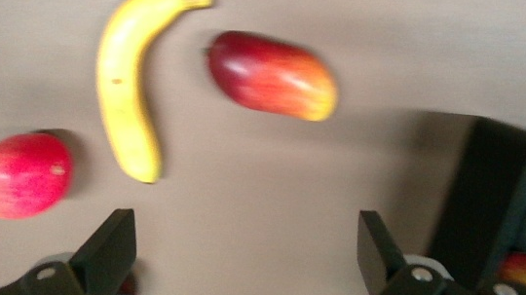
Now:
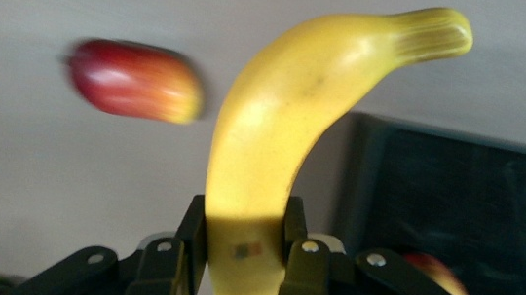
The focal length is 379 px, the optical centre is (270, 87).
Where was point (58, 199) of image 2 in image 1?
[173, 185]
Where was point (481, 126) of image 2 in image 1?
out of view
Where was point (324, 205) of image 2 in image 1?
[433, 203]
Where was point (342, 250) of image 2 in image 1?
on the gripper
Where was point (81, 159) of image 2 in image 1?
[199, 147]
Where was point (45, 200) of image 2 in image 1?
[160, 185]
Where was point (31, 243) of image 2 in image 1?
[143, 226]
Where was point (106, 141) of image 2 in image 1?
[226, 131]
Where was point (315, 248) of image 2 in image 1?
on the gripper
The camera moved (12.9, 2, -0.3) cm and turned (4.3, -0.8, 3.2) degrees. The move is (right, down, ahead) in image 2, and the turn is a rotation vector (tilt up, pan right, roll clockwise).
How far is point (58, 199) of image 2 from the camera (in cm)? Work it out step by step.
Match in image 1: (173, 185)
Lens distortion: small
Without the rotation = (173, 185) rotated by (-4.3, 0.8, -3.2) degrees = (183, 221)
Parallax in x = 183 - 58 = 125 px
Pixels from centre = 183 - 270 = -87 px
Depth = (focal length * move right - pixels from centre * move ahead) / parallax = (379 * 12.9 - (-87) * (-0.3)) / 125 = (4889.1 - 26.1) / 125 = 4863 / 125 = 38.9 cm
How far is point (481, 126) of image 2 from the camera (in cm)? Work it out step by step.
Match in image 1: out of view, so can't triangulate
Depth by eye ≈ 37.6 cm
